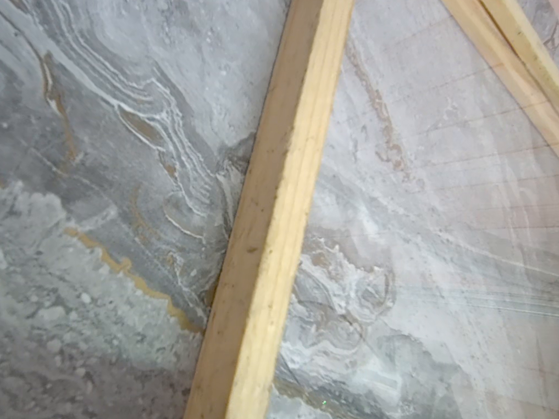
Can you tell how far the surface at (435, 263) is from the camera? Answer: Roughly 0.209 m from the viewpoint.
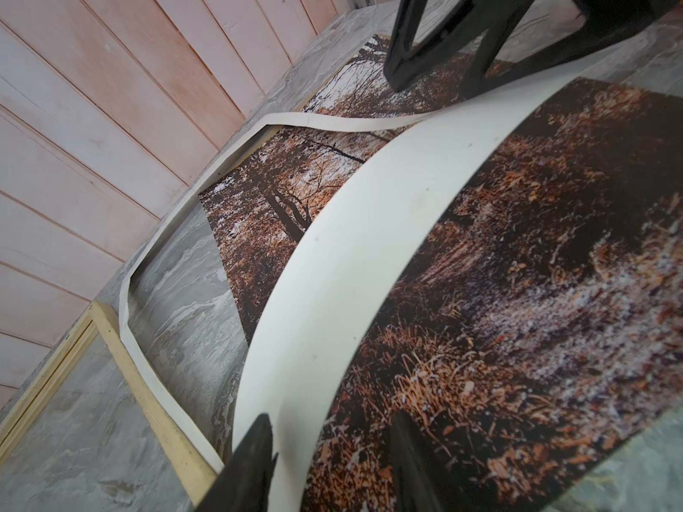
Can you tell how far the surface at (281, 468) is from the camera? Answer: Roughly 0.091 m from the viewpoint.
